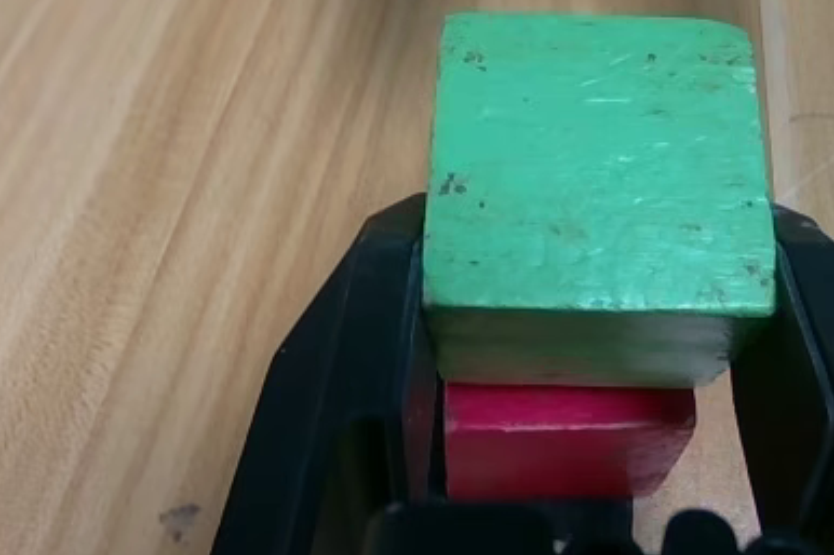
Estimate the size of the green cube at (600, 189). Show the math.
Physical size: about 4.6 cm
Endpoints: (597, 382), (603, 17)
Size in pixels = sqrt((603 - 597)^2 + (382 - 17)^2) = 365 px
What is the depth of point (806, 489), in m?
0.08
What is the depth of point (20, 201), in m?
0.19
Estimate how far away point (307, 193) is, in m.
0.19
